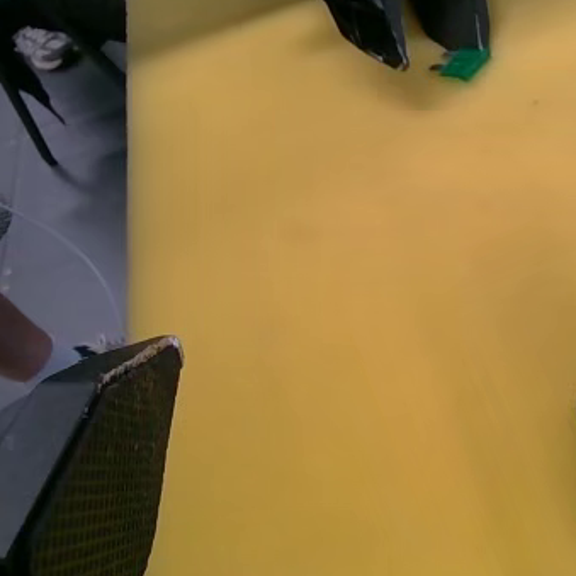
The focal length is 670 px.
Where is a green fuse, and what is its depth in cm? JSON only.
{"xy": [461, 63], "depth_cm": 25.0}
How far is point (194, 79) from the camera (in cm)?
28.3
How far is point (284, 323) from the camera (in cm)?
20.2
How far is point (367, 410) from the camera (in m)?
0.181
